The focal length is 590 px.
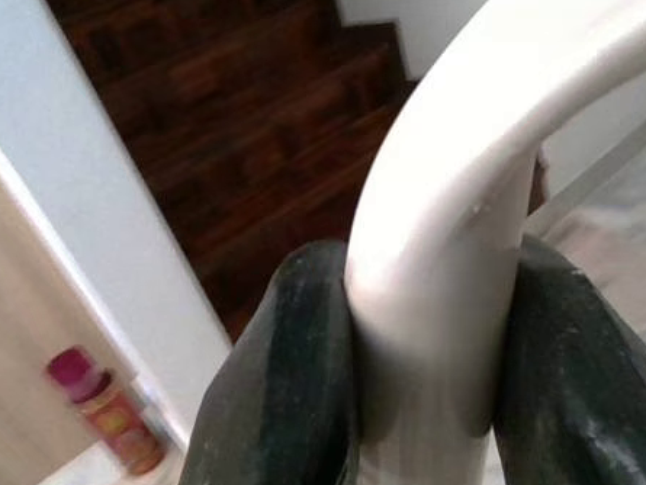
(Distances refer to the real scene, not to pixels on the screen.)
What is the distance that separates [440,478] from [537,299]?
0.04 m

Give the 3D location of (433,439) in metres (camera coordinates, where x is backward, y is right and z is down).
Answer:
(-0.080, 0.015, 0.027)

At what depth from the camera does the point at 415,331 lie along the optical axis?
0.222 feet

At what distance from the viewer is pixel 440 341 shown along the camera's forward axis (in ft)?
0.22

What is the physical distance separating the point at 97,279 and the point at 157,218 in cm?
12.5

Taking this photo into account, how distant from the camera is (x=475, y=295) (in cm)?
6.5

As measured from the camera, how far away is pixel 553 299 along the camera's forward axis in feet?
0.22

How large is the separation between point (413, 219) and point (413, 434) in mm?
34

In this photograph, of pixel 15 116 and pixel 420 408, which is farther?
pixel 15 116

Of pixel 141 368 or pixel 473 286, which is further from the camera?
pixel 141 368

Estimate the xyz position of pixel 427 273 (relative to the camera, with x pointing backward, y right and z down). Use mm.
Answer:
(-63, 11, 3)

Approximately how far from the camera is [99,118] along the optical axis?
864 millimetres

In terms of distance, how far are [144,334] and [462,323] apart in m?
0.93

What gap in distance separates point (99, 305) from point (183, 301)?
0.12m

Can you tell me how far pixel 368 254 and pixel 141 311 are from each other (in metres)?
0.91

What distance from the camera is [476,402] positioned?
0.07m

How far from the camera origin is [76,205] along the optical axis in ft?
2.84

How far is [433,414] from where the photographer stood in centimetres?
7.6

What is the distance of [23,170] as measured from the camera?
0.84 metres

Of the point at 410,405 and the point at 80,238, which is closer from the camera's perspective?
the point at 410,405

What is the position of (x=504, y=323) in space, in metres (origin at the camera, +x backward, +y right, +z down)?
(-0.070, 0.022, 0.010)
